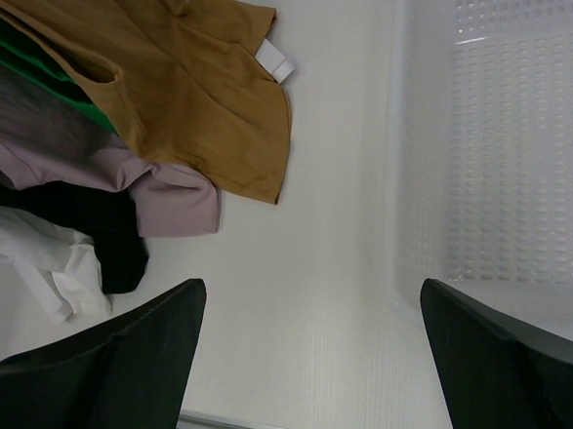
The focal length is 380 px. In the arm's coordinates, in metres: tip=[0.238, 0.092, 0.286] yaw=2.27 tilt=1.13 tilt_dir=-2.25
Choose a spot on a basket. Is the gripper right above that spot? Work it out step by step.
Basket: at (526, 145)
Spot straight below the gripper: (395, 305)
Offset right in the image ≈ 0.123 m
Offset up in the image ≈ 0.159 m
Image right, in the arm's axes = (cos(yaw), sin(yaw)) = (cos(2.27), sin(2.27)) = (-0.644, 0.765)
Image up, in the arm's axes = (-sin(yaw), cos(yaw)) = (-0.765, -0.644)
Move = offset right × image right + offset up × image up = 0.123 × (-0.644, 0.765) + 0.159 × (-0.765, -0.644) = (-0.201, -0.008) m
Target = tip + move = (0.238, 0.092) + (-0.201, -0.008) = (0.037, 0.084) m
Distance to move = √((-0.201)² + (-0.008)²) = 0.201 m
Lined up (within 0.02 m)? 0.201 ≥ 0.02, so no
